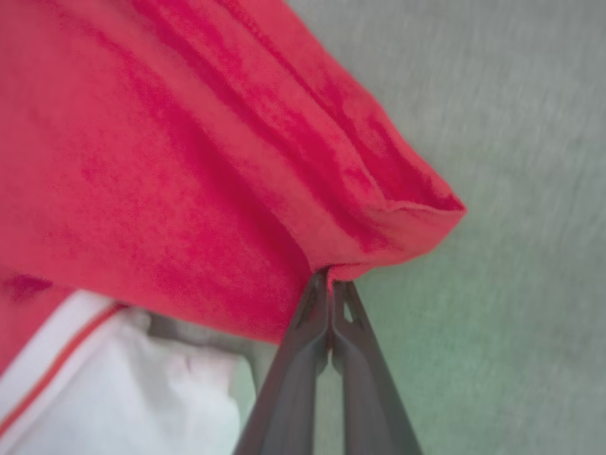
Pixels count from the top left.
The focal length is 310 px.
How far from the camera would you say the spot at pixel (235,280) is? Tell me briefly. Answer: Its depth is about 0.109 metres.
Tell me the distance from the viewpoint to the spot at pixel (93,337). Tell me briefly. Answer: About 0.112 metres from the camera.
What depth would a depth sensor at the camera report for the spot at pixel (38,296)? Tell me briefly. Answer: I'd estimate 0.118 metres.
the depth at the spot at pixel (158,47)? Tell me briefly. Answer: Maybe 0.106 metres.
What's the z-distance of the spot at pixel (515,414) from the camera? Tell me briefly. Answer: The depth is 0.113 metres.
